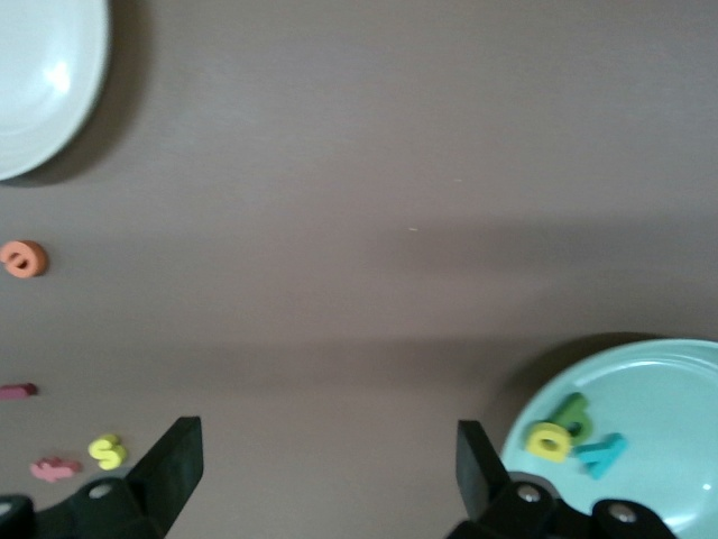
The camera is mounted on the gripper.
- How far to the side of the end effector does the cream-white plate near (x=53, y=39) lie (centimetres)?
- It comes to 17.4 centimetres left.
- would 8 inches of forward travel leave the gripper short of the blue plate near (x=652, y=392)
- No
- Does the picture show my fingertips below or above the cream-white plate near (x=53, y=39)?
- The fingertips appear below the cream-white plate near (x=53, y=39) in the picture.
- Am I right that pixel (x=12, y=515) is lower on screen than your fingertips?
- Yes.
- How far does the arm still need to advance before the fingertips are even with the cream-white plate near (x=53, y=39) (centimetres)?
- 12.0 centimetres from the fingertips.
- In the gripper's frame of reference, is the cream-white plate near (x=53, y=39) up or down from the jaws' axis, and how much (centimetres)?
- It's 18.7 centimetres up.
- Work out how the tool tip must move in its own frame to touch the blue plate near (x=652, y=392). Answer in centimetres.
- Shift 19.9 centimetres right, 3.1 centimetres down and 10.9 centimetres forward.
